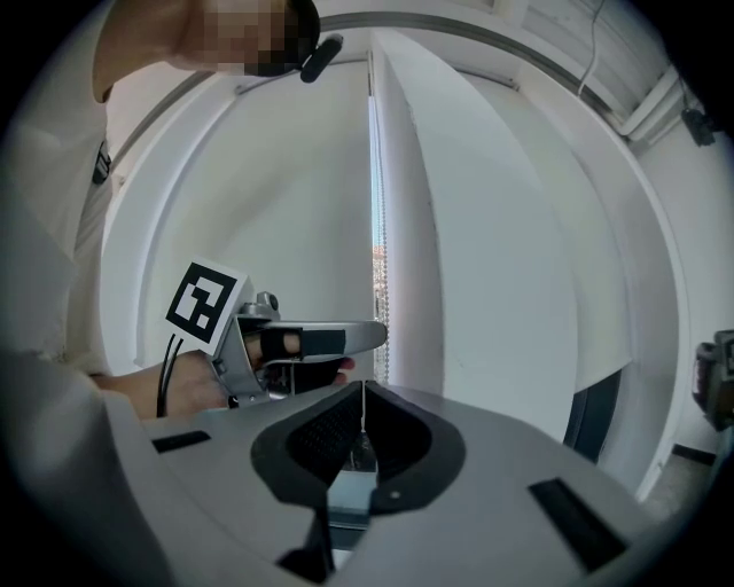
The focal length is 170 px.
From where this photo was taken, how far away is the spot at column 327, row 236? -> 28.3 cm
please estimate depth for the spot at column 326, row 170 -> 30.6 cm
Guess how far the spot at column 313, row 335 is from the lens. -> 14.3 cm
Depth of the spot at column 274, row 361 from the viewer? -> 13.8 cm
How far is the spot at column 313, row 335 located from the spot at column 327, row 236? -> 19.6 cm
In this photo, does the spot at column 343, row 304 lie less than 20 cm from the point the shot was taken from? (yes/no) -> no
